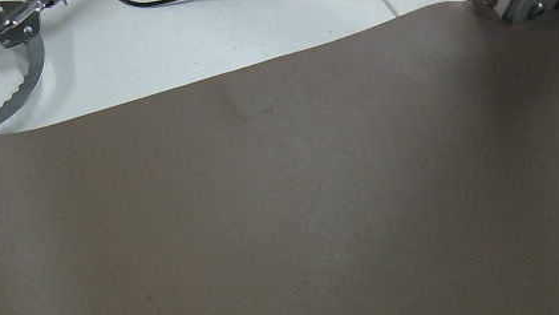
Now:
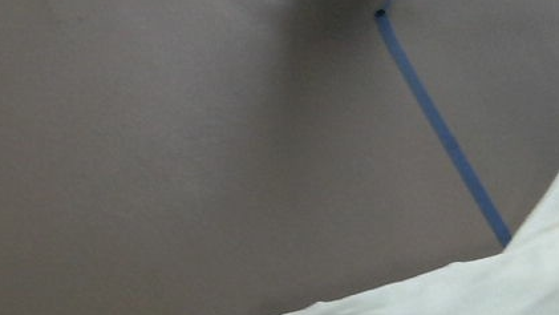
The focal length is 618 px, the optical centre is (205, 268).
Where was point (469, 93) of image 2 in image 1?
out of view
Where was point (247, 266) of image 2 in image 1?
out of view
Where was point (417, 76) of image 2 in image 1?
out of view
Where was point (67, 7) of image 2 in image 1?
[248, 100]
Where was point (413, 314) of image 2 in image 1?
out of view
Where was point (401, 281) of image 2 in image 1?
out of view
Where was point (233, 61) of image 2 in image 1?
[435, 130]
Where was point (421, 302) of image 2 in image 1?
out of view
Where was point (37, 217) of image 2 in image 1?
out of view
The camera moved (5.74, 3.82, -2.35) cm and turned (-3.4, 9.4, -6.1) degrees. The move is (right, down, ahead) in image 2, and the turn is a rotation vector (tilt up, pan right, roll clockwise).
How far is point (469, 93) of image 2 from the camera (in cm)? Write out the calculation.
In image 1: out of view, so can't triangulate
Estimated depth: about 38.0 cm
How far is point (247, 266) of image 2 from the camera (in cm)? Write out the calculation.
In image 1: out of view, so can't triangulate
Estimated depth: about 29.7 cm
